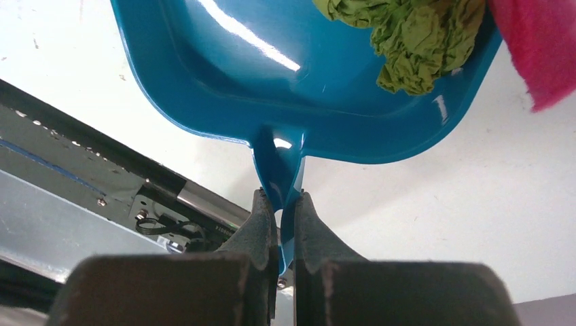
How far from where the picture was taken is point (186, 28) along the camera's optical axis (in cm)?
11.5

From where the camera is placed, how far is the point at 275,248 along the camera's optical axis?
0.259 feet

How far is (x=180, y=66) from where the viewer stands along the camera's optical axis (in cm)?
12.0

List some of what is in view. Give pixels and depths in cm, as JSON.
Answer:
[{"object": "green wad", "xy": [414, 34], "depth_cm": 8.5}, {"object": "dustpan", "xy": [238, 74], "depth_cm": 12.1}]

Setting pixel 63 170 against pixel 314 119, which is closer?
pixel 314 119

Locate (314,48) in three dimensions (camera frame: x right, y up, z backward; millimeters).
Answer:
(9, 44, -113)

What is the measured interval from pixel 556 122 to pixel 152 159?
0.911 ft

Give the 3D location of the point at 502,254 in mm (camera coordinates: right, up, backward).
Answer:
(174, -75, -238)

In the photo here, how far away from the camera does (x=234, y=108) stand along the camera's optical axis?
0.12 metres

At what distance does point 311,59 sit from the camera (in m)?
0.12

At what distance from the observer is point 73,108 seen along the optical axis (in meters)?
0.23

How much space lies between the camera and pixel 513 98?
14.8cm

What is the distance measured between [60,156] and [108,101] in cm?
11.2

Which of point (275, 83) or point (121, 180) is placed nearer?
point (275, 83)

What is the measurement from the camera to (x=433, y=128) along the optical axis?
0.337ft

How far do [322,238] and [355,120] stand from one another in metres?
0.05

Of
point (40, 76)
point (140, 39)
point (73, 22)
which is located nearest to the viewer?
point (140, 39)

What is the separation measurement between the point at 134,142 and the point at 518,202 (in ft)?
0.94
